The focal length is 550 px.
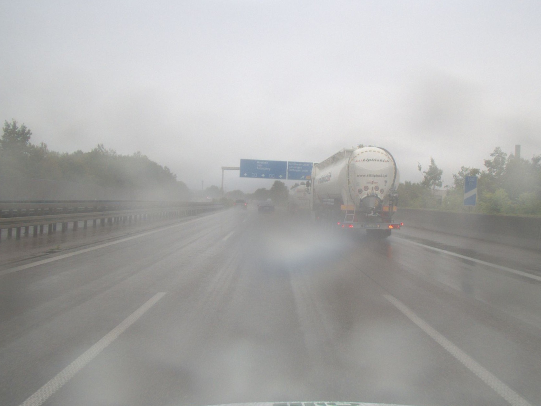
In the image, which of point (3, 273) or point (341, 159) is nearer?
point (3, 273)

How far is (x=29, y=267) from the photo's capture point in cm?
1224

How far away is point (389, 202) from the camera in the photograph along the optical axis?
69.9 ft

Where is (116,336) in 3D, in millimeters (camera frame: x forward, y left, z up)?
(6138, 1711, -1416)

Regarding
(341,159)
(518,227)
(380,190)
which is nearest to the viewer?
(380,190)

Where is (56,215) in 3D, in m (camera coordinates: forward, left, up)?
(23.64, 9.14, -0.50)

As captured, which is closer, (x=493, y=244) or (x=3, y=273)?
(x=3, y=273)

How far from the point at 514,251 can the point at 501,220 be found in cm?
159

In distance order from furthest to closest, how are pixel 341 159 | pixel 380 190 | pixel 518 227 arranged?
pixel 518 227 > pixel 341 159 > pixel 380 190

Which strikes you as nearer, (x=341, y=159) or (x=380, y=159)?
(x=380, y=159)

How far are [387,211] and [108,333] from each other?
16.4 m

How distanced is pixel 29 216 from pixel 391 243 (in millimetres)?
13876

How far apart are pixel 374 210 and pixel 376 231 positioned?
80 cm

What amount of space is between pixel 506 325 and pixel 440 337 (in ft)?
4.56

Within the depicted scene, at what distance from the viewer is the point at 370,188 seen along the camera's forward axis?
20.9 metres

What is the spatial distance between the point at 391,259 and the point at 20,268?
1375cm

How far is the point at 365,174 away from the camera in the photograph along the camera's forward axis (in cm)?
2100

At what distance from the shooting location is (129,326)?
6.70 m

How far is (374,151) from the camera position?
69.1ft

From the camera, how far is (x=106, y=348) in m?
5.63

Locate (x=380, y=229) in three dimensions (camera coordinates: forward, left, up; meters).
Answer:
(20.96, -4.25, -0.98)

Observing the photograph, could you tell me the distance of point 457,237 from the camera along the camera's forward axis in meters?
28.5

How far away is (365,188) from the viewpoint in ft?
68.9
